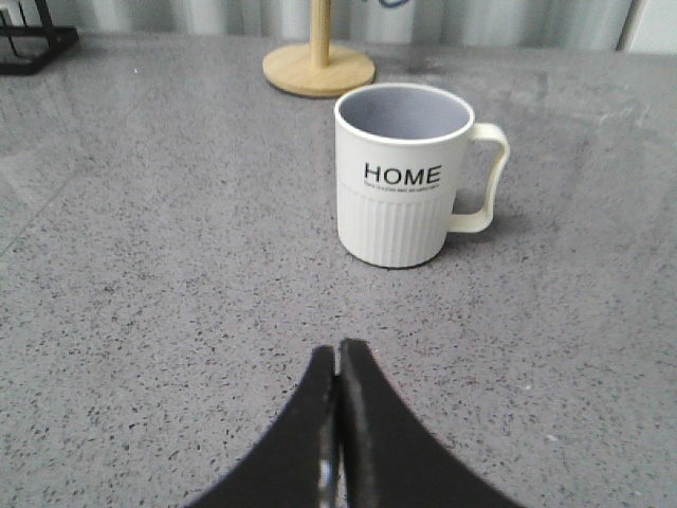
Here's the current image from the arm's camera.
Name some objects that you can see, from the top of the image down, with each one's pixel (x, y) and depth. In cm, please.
black metal rack: [59, 39], 62.6 cm
wooden stand: [319, 68], 57.9 cm
white mug: [400, 147], 28.3 cm

